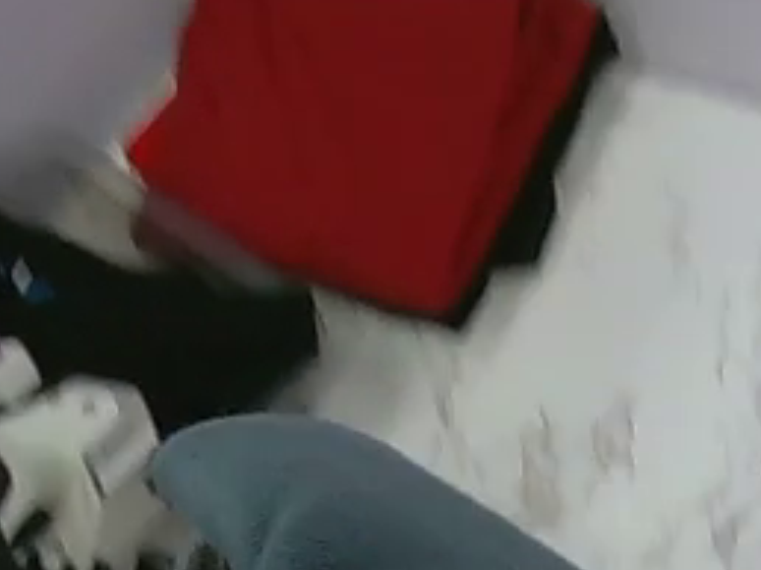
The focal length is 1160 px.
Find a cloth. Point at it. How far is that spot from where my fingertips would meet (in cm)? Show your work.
Where the fingertips would meet: pixel (262, 569), depth ≈ 14.9 cm
Cloth: pixel (364, 107), depth ≈ 68.2 cm
Ahead = object depth - fingertip depth = 68.2 - 14.9 = 53.3 cm
Right of the fingertips ≈ 5.3 cm
Down from the fingertips ≈ -19.8 cm
Distance = √(ahead² + right² + down²) = √(53.3² + 5.3² + (-19.8)²) = 57.1 cm
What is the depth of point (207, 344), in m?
0.64
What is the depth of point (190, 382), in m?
0.64
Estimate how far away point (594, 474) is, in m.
0.64
